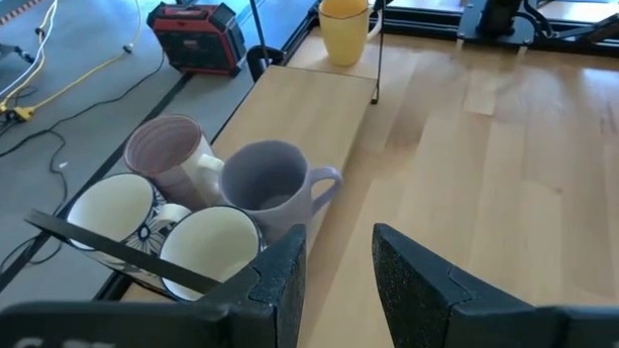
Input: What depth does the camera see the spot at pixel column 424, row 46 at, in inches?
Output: approx. 25.2 inches
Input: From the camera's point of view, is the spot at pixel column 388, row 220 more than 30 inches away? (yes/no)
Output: no
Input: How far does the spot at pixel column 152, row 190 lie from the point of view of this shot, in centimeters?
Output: approx. 30.6 centimeters
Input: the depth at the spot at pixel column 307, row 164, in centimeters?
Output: approx. 31.3 centimeters
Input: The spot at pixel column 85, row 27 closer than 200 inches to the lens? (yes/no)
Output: yes
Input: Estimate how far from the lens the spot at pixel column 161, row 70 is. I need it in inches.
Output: approx. 88.3 inches
